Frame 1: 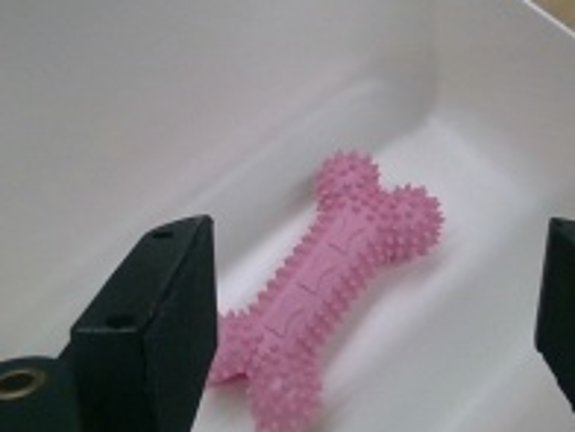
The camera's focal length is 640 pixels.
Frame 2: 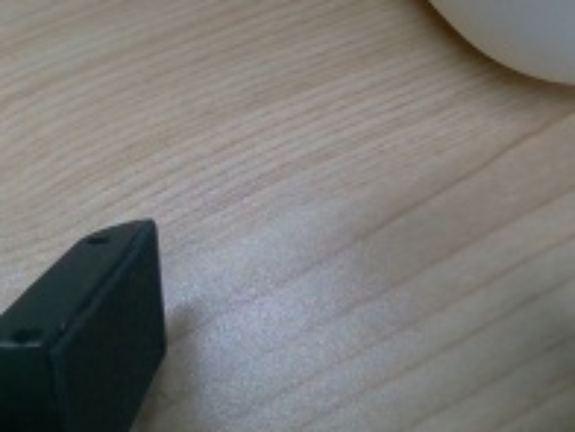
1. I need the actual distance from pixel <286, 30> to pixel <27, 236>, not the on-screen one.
Around 6.8 centimetres.
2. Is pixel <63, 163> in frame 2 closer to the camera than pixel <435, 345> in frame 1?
Yep.
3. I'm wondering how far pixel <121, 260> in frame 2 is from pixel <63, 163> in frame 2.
Around 5.1 centimetres.
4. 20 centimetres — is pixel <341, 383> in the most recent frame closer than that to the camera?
Yep.
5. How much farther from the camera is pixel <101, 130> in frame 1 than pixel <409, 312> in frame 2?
13.0 centimetres.
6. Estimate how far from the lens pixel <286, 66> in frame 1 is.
Around 28.4 centimetres.
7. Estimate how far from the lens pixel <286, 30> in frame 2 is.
Around 14.0 centimetres.
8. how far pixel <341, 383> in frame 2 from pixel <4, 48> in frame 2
Around 10.1 centimetres.
